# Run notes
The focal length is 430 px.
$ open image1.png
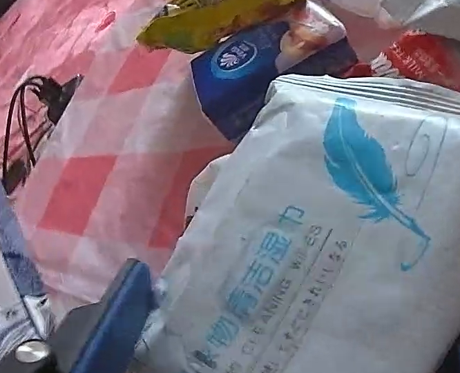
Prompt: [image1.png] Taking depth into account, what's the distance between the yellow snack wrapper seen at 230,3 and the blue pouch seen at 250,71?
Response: roughly 0.049 meters

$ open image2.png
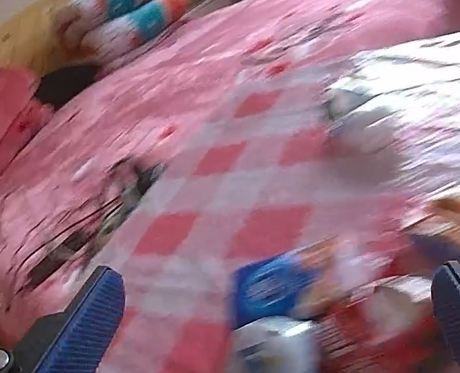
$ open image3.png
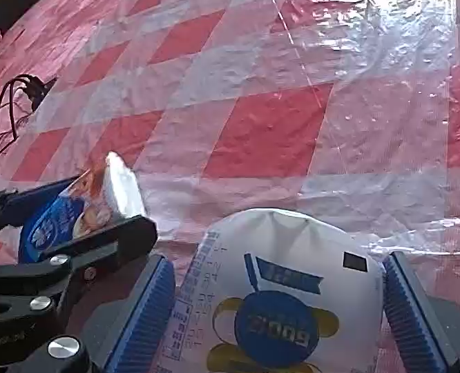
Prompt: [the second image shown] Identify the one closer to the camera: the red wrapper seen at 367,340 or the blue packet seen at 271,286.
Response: the red wrapper

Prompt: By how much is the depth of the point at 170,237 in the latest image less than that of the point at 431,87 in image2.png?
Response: 0.168 meters

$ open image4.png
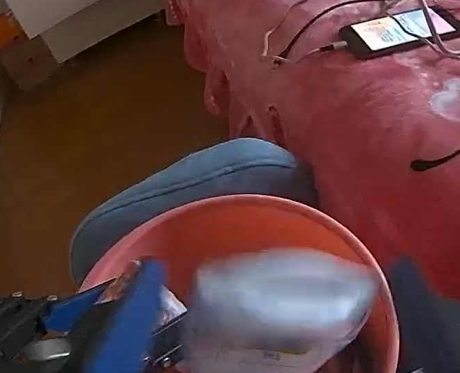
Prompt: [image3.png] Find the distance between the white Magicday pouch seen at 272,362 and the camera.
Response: roughly 0.098 meters

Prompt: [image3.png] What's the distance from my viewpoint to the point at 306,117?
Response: roughly 0.195 meters

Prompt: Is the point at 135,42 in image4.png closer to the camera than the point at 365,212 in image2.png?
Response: no

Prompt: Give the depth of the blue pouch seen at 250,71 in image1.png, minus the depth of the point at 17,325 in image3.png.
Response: 0.065 meters

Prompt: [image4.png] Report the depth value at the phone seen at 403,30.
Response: roughly 0.414 meters

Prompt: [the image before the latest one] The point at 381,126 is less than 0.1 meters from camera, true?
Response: no

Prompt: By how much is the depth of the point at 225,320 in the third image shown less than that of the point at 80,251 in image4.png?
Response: 0.287 meters

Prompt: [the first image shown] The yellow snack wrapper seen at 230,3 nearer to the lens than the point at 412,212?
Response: no

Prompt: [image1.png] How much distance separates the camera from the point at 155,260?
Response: roughly 0.195 meters

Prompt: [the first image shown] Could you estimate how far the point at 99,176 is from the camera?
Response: roughly 0.257 meters

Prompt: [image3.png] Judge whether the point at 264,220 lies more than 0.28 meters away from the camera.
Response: no

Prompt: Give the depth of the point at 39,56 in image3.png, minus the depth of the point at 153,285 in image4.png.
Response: 0.919 meters

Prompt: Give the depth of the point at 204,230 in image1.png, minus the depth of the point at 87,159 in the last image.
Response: -1.128 meters

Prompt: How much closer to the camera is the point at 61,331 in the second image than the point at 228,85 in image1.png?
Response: 0.100 meters

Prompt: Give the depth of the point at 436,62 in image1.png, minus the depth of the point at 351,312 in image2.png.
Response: -0.059 meters

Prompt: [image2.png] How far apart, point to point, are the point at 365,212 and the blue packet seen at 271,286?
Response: roughly 0.094 meters

